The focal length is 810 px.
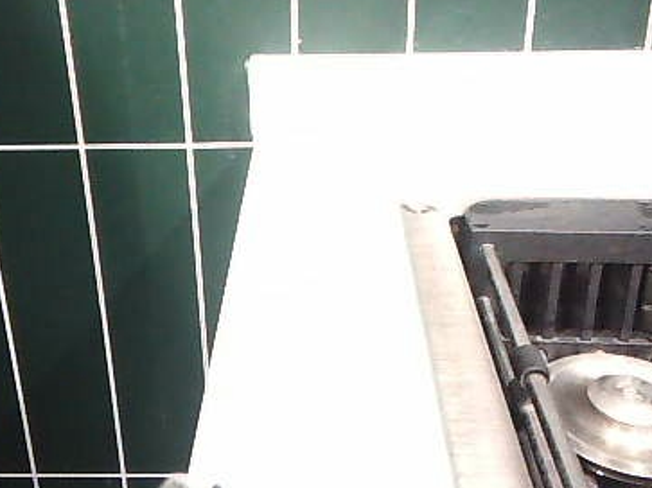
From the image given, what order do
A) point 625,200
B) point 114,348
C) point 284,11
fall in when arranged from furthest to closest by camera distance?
1. point 114,348
2. point 284,11
3. point 625,200

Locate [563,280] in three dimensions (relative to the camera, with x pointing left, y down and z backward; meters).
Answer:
(-0.124, 0.019, -0.439)

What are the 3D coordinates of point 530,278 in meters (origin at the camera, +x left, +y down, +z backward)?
(-0.107, 0.018, -0.439)

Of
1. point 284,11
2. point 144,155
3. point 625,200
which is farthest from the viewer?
point 144,155

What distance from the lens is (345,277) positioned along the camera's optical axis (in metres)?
0.392

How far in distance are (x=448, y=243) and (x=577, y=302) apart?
84 millimetres

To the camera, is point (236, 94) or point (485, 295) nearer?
point (485, 295)

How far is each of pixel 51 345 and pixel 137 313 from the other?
79mm

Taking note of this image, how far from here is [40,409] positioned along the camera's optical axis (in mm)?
678

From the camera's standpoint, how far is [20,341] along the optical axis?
64.7 cm

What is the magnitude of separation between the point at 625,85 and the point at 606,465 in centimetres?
28.0

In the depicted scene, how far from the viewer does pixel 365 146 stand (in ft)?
1.797

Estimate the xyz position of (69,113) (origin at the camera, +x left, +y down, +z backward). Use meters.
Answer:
(0.182, -0.092, -0.563)

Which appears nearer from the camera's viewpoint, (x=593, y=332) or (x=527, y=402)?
(x=527, y=402)

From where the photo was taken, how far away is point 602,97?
54.9cm

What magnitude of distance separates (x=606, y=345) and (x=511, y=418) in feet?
0.569

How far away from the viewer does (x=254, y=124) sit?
559mm

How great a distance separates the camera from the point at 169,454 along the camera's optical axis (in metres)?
0.697

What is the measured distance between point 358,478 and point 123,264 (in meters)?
0.383

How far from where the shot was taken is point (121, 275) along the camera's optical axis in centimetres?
62.0

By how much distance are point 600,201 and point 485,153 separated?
102 mm

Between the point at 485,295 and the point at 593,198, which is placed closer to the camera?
the point at 485,295

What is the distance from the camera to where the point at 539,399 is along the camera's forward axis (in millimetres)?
323
